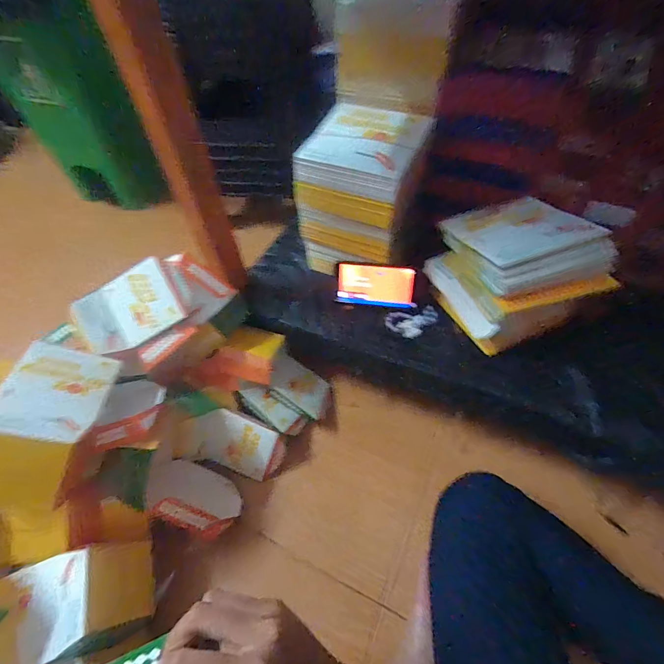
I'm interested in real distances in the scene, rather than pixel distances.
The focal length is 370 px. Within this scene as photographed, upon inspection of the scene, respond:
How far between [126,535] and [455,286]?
619 millimetres

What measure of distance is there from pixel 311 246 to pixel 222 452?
0.411 meters

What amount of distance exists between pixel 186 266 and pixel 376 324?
351 mm

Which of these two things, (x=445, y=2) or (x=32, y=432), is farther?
(x=445, y=2)

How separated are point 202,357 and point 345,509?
35.4 centimetres

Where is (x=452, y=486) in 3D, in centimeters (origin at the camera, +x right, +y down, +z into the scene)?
(18.2, 23.3, 55.4)

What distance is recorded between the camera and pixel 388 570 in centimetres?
55.3

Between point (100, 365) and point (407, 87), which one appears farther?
point (407, 87)

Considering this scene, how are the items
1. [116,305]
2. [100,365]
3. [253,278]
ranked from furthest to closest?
[253,278] → [116,305] → [100,365]

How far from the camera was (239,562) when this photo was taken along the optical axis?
562 millimetres

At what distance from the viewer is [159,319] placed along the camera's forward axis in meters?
0.560

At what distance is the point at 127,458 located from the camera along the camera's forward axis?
0.553m

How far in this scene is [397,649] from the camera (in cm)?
47.4

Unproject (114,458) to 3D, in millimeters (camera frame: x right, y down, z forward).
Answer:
(-321, 187, 543)

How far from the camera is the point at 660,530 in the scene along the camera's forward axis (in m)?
0.539

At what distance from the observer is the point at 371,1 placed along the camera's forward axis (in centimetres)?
55.6

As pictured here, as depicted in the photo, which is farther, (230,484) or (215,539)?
(230,484)

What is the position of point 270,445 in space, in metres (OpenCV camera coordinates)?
(-0.105, 0.193, 0.626)

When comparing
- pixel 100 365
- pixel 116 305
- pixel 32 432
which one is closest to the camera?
pixel 32 432

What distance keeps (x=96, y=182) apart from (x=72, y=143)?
0.115 m

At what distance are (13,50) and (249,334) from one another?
0.981 metres

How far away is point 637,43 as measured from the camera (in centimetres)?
47.6

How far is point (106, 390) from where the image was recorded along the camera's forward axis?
49.7cm
